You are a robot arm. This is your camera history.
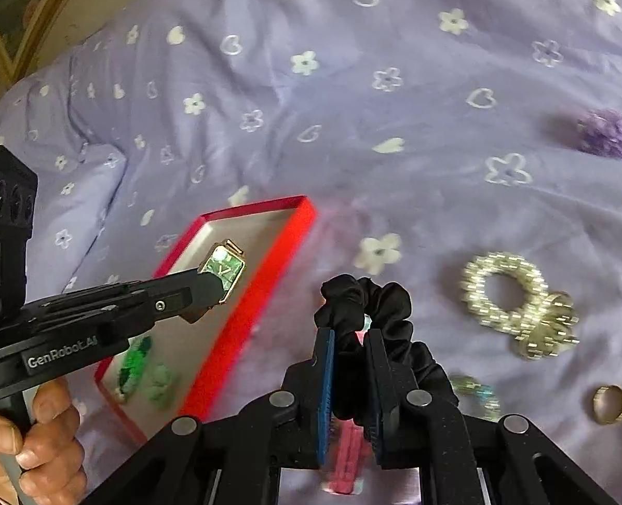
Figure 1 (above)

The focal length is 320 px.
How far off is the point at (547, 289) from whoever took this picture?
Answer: 6.5 inches
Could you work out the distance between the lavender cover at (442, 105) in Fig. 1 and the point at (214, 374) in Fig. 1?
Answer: 15.5 inches
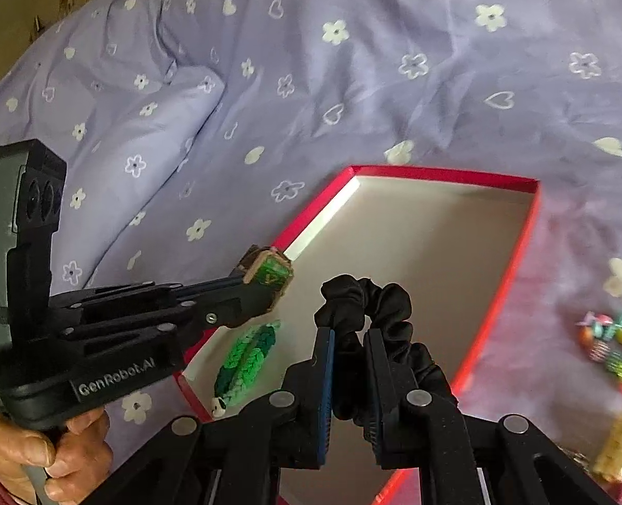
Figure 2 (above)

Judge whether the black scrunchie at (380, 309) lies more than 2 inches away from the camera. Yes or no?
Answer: yes
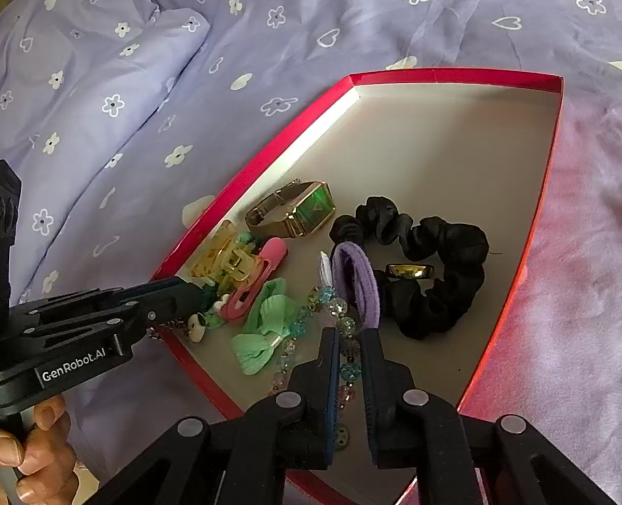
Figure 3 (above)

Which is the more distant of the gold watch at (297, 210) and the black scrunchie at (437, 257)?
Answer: the gold watch
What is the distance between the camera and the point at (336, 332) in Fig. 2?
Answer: 5.0 inches
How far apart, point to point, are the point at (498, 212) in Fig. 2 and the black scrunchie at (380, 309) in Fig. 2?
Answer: 6.6 inches
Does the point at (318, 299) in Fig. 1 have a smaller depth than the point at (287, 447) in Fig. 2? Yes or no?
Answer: no
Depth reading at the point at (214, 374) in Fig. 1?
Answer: 9.2 inches
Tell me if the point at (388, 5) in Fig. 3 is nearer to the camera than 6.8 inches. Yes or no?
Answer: no
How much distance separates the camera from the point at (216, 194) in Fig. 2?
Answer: 18.7 inches
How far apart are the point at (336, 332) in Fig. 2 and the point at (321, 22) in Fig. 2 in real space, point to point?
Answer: 19.6 inches
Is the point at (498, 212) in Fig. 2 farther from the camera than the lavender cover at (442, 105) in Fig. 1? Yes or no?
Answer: no
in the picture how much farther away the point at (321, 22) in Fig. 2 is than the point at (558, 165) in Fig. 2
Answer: 7.9 inches
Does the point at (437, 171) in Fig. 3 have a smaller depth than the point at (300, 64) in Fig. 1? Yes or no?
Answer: yes
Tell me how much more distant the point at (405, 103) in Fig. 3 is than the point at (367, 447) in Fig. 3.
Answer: 5.8 inches
